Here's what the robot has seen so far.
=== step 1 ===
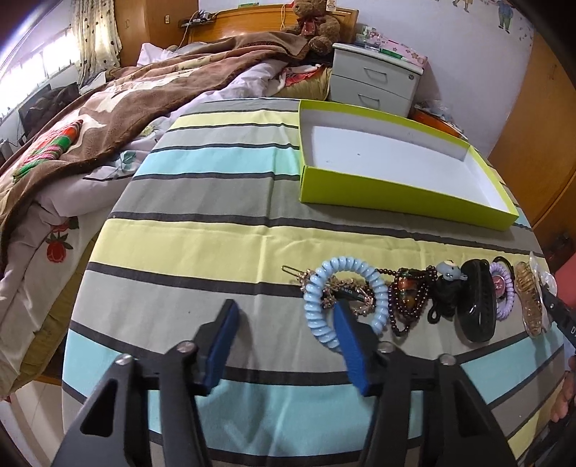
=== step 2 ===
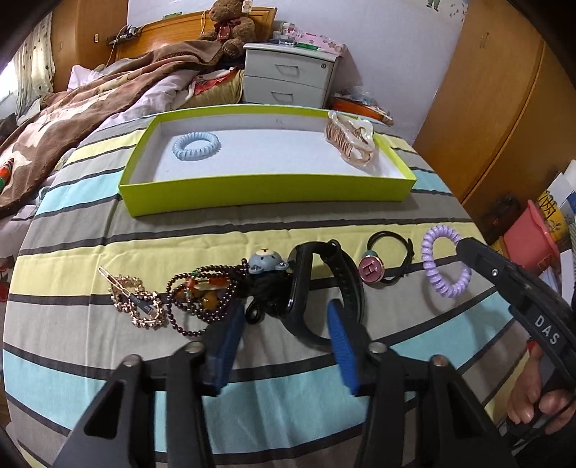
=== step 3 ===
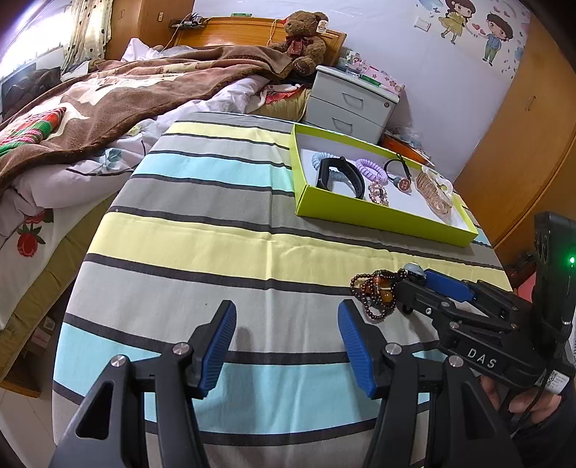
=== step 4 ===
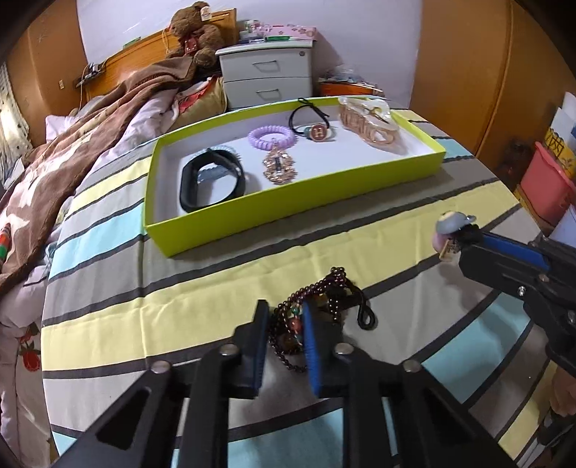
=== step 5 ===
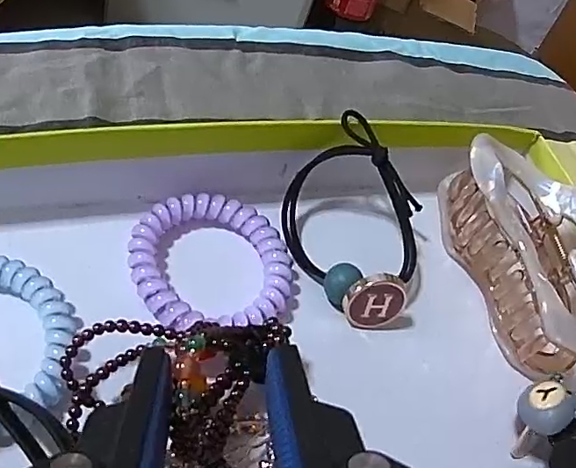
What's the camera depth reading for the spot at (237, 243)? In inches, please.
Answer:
7.0 inches.
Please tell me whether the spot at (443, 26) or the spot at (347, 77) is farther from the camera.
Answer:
The spot at (443, 26).
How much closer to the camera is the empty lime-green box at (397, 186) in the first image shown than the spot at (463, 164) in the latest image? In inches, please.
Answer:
2.9 inches.
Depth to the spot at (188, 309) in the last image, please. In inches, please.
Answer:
6.1 inches.
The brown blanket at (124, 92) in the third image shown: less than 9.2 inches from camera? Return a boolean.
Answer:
False
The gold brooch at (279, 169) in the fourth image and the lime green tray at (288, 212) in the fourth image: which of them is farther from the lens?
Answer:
The gold brooch.
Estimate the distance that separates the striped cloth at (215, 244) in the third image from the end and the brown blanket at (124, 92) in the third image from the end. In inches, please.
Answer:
25.9 inches.
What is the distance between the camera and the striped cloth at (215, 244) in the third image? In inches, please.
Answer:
6.5 inches.
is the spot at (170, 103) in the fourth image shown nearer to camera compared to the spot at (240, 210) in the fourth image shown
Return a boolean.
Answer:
False
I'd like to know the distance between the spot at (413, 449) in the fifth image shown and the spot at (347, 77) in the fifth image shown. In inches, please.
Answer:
6.8 inches.
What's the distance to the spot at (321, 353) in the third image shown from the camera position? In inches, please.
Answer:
5.1 inches.
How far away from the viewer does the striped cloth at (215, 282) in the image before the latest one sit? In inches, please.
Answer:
5.4 inches.
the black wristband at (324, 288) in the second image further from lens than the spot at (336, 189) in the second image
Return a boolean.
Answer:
False
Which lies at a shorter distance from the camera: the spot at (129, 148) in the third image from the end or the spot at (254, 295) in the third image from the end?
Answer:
The spot at (254, 295) in the third image from the end.
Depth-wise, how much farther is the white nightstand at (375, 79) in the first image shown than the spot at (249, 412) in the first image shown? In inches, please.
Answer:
23.5 inches.
